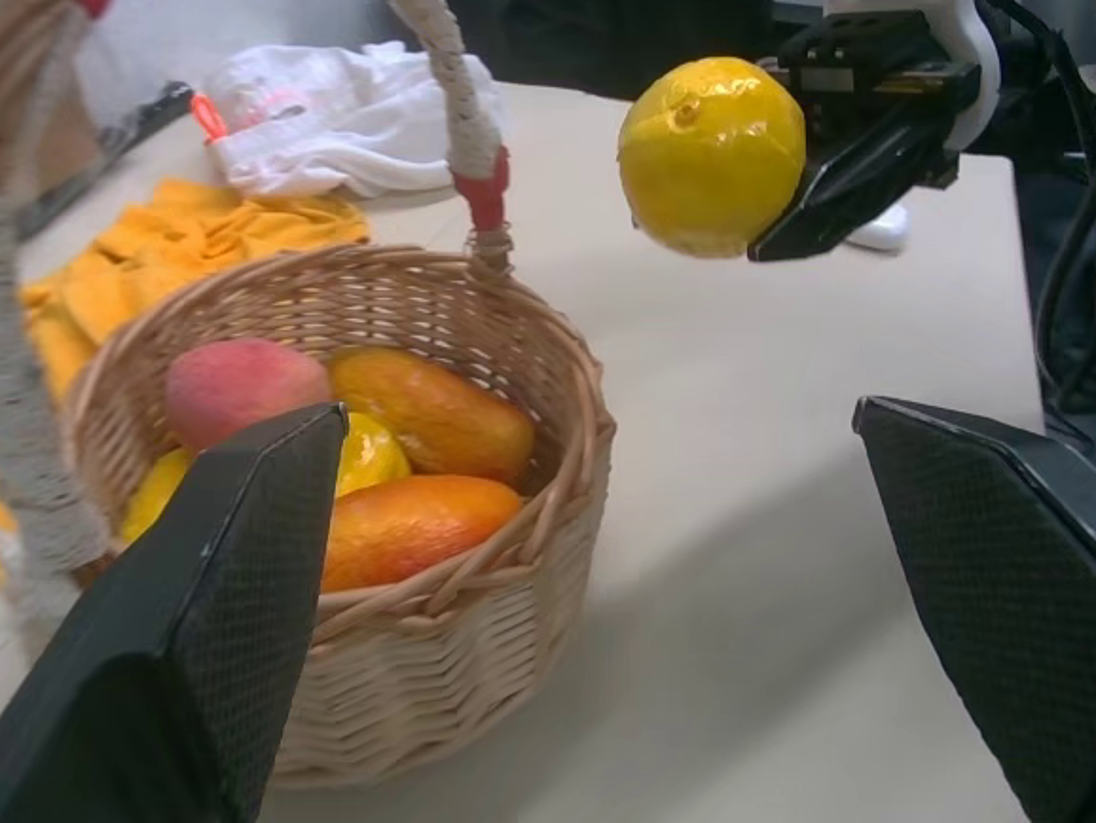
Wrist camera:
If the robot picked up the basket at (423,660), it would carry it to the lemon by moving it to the right in the frame.
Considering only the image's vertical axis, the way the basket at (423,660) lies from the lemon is down.
